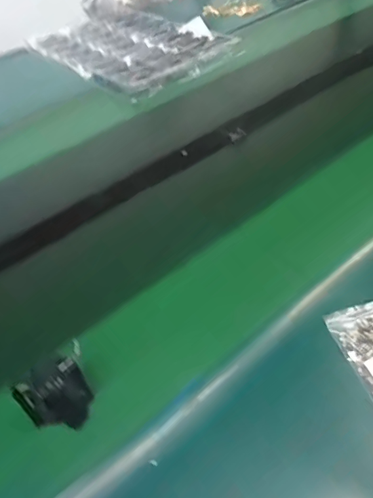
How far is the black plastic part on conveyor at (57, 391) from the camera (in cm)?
40.4
